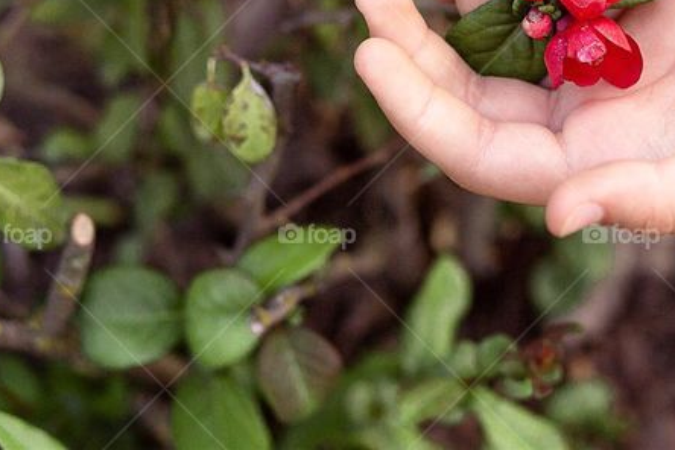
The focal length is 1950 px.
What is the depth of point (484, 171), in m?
0.475
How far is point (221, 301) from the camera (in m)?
0.508
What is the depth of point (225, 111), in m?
0.507
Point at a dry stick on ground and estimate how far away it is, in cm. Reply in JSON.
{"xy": [324, 187], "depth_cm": 55.3}
